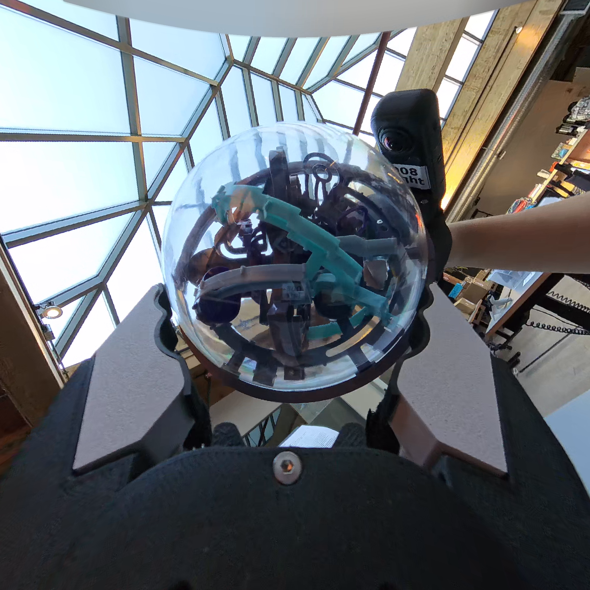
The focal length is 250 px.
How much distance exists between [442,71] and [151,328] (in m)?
5.097

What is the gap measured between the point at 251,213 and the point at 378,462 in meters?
0.096

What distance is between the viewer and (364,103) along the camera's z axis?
14.781 feet

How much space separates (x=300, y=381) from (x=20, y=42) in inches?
139.92

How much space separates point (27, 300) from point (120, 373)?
9.045ft

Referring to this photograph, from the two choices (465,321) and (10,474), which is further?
(465,321)

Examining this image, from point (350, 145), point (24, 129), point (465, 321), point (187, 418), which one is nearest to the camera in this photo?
point (187, 418)

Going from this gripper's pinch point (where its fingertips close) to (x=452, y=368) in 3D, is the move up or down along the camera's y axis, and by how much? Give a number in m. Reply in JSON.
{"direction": "down", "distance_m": 0.037}

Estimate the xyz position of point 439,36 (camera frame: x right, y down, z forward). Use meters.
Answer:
(1.947, -3.483, 3.334)

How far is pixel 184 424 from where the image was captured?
0.230 feet

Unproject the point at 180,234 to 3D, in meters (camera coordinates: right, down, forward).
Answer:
(-0.052, -0.028, 0.113)

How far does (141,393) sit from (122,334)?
31 mm

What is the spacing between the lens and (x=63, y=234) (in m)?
2.788

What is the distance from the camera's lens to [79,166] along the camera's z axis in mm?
2723

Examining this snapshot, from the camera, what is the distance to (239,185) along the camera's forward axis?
0.109 meters

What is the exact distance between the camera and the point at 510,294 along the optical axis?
72.09 inches

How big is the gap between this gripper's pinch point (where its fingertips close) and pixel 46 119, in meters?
3.574

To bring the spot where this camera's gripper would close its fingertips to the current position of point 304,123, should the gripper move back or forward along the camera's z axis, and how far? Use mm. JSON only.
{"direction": "back", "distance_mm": 33}

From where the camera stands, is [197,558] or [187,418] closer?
[197,558]

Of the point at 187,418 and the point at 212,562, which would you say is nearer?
the point at 212,562

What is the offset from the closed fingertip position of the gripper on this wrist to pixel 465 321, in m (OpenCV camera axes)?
(0.066, 0.024, -0.058)

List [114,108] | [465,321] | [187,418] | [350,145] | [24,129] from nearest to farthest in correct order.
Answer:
[187,418] → [465,321] → [350,145] → [24,129] → [114,108]

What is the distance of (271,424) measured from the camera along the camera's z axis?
15.590ft

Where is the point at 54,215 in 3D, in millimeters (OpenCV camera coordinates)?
(-2593, -853, 2669)

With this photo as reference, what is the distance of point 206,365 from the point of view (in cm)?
12.0

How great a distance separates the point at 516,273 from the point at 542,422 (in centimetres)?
225.3

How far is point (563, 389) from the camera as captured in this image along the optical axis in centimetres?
222.6
